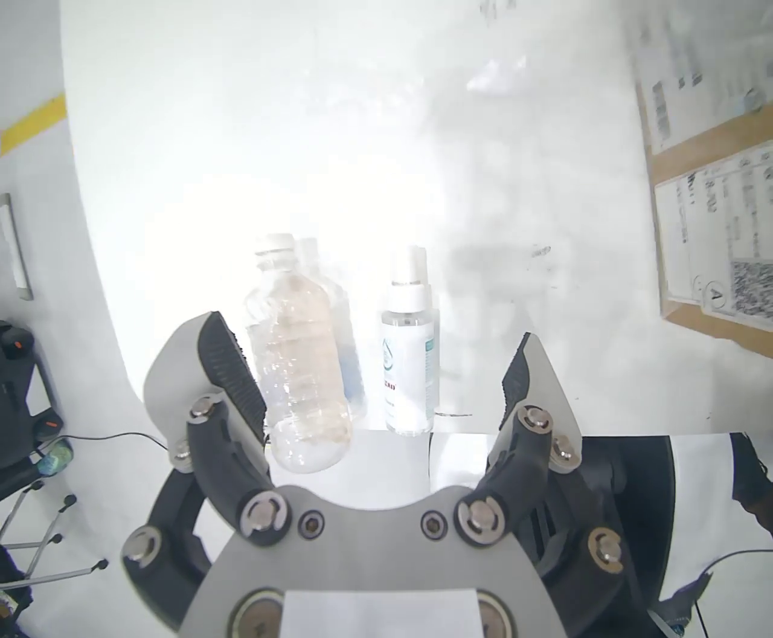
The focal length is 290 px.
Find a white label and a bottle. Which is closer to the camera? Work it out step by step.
White label: pixel (409, 346), depth ≈ 19.5 cm
Bottle: pixel (310, 368), depth ≈ 22.2 cm
Depths: 19.5 < 22.2
Answer: white label
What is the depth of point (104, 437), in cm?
129.8
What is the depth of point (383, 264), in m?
0.230
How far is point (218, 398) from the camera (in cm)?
8.8
